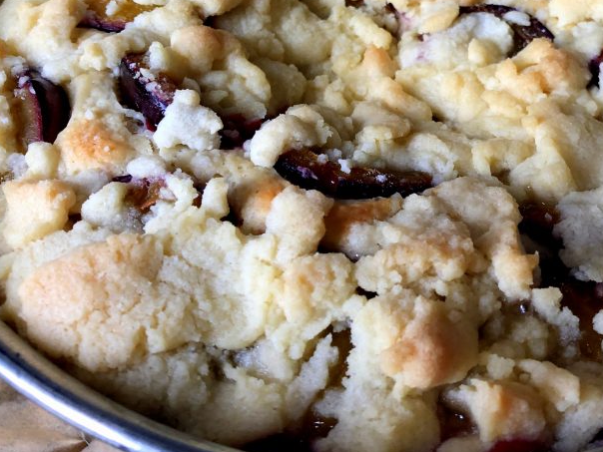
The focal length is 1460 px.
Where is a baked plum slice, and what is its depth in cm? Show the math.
Position in the image: (346, 178)
Endpoints: (276, 166), (428, 188)
Apparent span = √((428 − 276)² + (188 − 166)²) = 154 px
True span ≈ 4.1 cm
Depth = focal length × true span / apparent span = 1460 × 4.1 / 154 = 38.9 cm
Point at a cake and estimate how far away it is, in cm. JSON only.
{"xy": [417, 141], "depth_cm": 39.6}
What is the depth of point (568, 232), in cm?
37.5
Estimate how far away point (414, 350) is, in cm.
34.0
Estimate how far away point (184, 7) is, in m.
0.410
